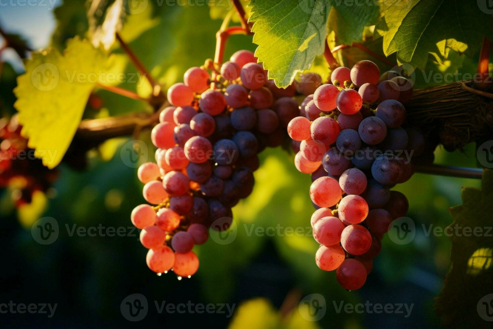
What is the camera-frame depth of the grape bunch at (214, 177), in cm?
98.3
